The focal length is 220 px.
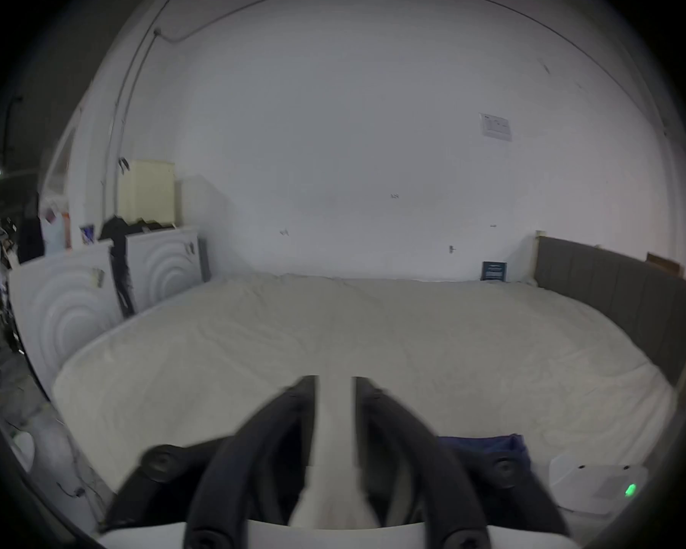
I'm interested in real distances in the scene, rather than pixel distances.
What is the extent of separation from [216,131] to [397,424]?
1777 millimetres

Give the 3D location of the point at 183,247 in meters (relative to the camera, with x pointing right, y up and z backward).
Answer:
(-0.963, 0.174, -1.076)

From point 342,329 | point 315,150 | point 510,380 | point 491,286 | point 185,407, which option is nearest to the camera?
point 185,407

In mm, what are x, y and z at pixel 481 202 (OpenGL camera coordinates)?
(799, 421, -1055)

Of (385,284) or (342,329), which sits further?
(385,284)

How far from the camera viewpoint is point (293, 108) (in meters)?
1.063

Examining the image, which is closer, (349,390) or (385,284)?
(349,390)

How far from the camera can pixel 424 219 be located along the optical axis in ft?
3.710

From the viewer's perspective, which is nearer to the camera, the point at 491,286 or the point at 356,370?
the point at 356,370

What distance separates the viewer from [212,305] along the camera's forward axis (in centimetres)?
74.9

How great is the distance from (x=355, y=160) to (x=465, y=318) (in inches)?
38.08

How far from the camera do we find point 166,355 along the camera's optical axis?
417 millimetres

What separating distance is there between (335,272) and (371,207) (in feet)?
1.392

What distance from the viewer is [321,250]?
1248 millimetres

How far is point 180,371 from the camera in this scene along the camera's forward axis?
37.0 cm

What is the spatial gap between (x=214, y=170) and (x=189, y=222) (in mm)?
431

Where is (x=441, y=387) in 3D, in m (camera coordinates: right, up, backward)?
(0.197, -0.223, -0.365)

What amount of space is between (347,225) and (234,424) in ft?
3.556

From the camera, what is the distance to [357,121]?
104.5 centimetres

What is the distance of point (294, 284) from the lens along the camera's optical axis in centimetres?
105.1

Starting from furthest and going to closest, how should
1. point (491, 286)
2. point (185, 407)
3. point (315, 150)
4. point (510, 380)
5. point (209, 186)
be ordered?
point (209, 186)
point (315, 150)
point (491, 286)
point (510, 380)
point (185, 407)

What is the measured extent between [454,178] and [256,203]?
3.889 ft

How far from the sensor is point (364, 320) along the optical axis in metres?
0.660
